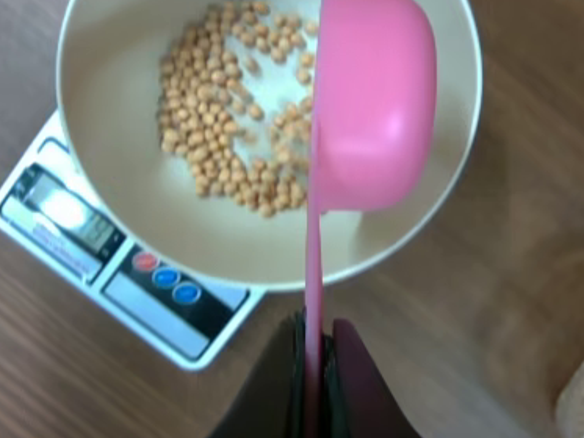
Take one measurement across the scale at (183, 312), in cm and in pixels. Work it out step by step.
Actual size ≈ 15.2 cm
Edge pixels: (18, 162), (226, 340)
Size in pixels = √((226 - 18)² + (340 - 162)²) = 274 px
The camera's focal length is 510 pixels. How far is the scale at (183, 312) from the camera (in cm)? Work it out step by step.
Distance from the camera = focal length × actual size / size in pixels = 510 × 15.2 / 274 = 28.3 cm
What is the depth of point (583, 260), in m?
0.306
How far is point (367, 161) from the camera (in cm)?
13.0
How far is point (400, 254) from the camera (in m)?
0.303
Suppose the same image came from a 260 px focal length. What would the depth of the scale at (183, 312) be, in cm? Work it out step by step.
Distance from the camera = focal length × actual size / size in pixels = 260 × 15.2 / 274 = 14.4 cm
